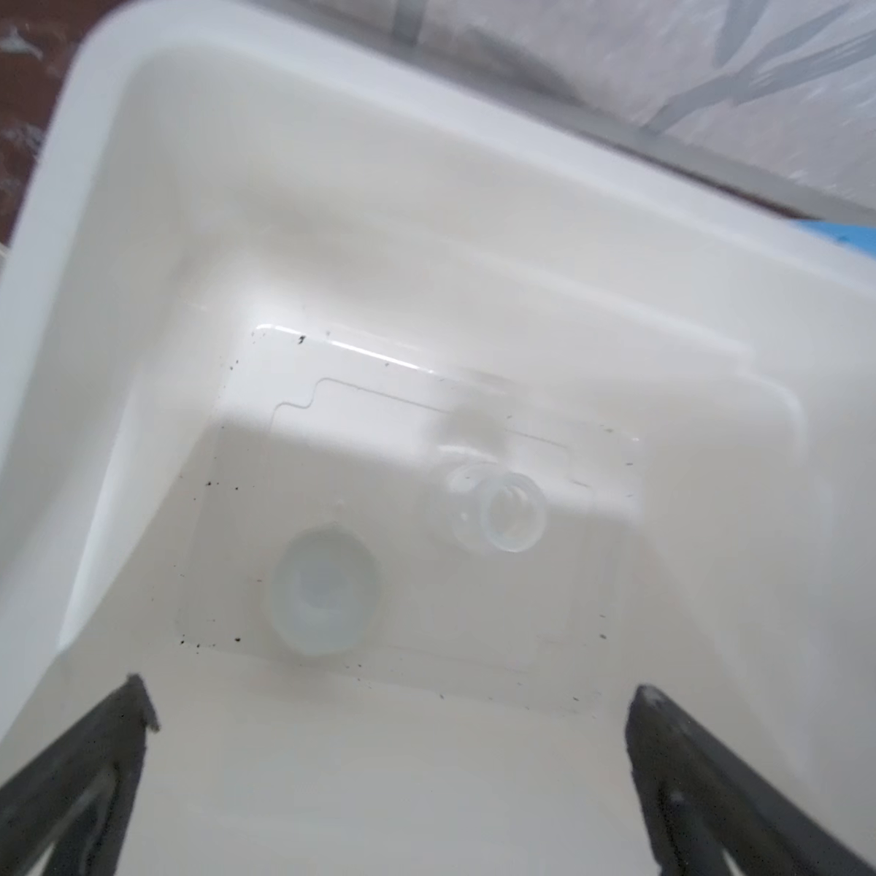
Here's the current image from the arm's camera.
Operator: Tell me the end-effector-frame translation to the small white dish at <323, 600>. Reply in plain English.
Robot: Move 1.2 inches left, 4.3 inches down and 5.6 inches forward.
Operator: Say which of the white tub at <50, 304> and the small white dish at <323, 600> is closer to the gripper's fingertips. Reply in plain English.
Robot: My pick is the white tub.
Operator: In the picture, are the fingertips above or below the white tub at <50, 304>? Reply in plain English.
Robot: In the picture, the fingertips are below the white tub at <50, 304>.
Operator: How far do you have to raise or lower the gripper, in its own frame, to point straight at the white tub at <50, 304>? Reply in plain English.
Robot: For the arm to point straight at the white tub at <50, 304>, its up/down shift in the tool frame is 2.4 inches up.
